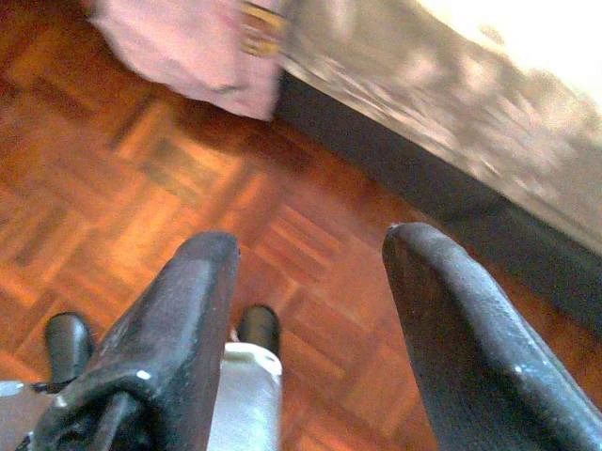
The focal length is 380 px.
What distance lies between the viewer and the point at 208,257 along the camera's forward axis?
0.08m

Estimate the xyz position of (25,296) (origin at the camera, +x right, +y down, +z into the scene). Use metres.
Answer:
(-0.463, 0.128, 0.643)

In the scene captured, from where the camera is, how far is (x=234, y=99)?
56.5 cm

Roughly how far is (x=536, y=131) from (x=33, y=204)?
0.76 meters

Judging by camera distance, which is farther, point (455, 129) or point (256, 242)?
point (256, 242)

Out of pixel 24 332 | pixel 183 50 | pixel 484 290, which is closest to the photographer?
pixel 484 290

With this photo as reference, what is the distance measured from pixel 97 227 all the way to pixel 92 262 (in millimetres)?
61

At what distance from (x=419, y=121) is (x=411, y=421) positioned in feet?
1.71

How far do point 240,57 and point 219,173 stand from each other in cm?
24.7

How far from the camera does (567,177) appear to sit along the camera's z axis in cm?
39.5

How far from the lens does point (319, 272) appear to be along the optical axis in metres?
0.67

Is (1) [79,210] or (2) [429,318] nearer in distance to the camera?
(2) [429,318]

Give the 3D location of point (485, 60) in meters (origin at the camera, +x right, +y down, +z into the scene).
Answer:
(0.168, -0.144, 0.335)

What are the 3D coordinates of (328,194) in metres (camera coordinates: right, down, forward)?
(0.054, -0.048, 0.681)

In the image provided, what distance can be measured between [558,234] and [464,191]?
4.99 inches

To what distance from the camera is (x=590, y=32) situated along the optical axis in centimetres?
30.4

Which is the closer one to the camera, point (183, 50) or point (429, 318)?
point (429, 318)

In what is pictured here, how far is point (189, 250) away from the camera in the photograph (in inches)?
3.17

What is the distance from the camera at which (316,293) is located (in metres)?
0.67

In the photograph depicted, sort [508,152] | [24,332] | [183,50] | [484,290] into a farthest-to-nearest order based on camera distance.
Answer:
[24,332], [183,50], [508,152], [484,290]

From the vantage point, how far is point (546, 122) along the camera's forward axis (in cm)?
35.3

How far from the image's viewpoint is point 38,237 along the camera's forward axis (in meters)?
0.65

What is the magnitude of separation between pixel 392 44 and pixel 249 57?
0.613ft
